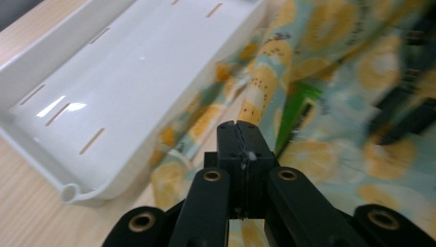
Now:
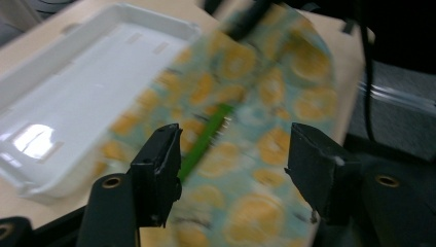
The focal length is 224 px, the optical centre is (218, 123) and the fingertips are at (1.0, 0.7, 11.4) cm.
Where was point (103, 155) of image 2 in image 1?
[161, 142]
